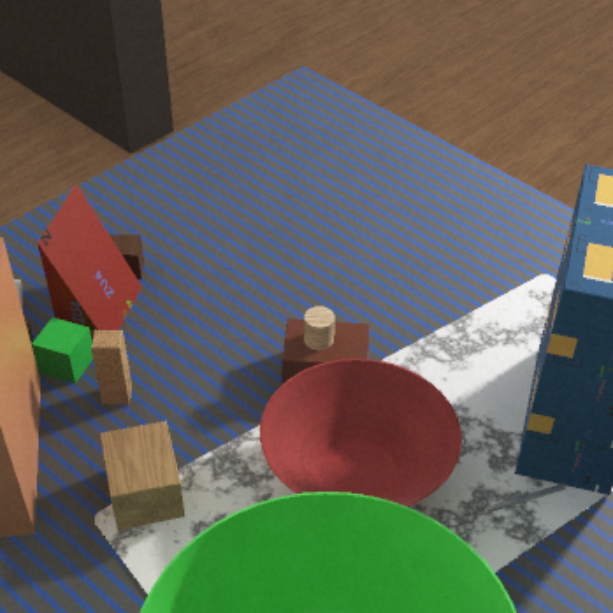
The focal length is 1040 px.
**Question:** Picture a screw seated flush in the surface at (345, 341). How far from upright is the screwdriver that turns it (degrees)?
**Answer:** Roughly 0 degrees

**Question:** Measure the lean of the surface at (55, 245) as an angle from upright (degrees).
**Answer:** Roughly 24 degrees

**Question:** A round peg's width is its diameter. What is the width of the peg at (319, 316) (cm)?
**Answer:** Roughly 2.3 centimetres

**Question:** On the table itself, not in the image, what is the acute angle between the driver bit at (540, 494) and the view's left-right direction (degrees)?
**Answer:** Roughly 20 degrees

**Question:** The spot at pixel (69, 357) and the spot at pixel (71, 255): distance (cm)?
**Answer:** Roughly 8.0 centimetres

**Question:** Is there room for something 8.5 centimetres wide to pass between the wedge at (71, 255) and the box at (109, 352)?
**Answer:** No

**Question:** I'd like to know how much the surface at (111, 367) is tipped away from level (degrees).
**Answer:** Roughly 90 degrees

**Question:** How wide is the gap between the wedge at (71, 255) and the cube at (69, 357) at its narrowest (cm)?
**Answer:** Roughly 0.9 centimetres

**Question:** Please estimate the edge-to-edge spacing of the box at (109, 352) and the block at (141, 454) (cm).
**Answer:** Roughly 5.7 centimetres

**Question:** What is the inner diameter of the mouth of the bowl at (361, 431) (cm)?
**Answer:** Roughly 13.6 centimetres

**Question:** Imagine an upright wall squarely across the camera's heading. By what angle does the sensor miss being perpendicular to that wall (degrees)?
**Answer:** Roughly 47 degrees

